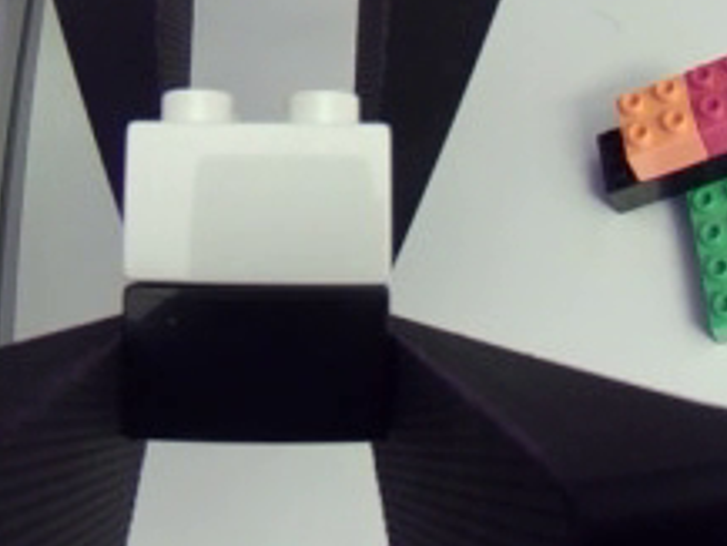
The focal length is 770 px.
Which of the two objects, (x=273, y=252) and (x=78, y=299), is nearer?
(x=273, y=252)

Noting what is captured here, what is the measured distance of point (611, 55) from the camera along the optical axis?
1.202 feet

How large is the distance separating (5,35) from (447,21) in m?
0.32

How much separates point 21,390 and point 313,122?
0.05 meters

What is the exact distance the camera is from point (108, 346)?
0.295 ft

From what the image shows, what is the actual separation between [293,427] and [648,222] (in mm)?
258

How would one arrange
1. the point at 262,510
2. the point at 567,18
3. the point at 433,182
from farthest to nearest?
the point at 567,18
the point at 433,182
the point at 262,510

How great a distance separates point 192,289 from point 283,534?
0.640 ft

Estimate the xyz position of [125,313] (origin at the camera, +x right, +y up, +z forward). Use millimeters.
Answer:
(-32, -6, 100)

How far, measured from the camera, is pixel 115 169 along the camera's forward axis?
0.394ft

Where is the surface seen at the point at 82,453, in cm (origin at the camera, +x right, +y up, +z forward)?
(-2.8, -2.0, 7.4)

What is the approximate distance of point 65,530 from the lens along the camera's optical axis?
0.07 meters

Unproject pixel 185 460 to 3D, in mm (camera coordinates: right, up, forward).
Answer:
(-66, -74, 285)

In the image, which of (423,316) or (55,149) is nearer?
(423,316)

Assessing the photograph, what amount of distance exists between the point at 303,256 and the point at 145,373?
0.089 ft

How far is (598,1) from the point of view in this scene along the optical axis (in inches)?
15.17

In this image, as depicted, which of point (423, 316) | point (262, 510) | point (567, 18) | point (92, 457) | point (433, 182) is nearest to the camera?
point (92, 457)

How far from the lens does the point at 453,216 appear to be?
1.081ft

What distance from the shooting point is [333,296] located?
0.335 feet

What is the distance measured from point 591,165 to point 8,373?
306mm

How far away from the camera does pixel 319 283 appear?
101mm

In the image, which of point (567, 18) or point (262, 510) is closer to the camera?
point (262, 510)

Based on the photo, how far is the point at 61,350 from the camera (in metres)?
0.08
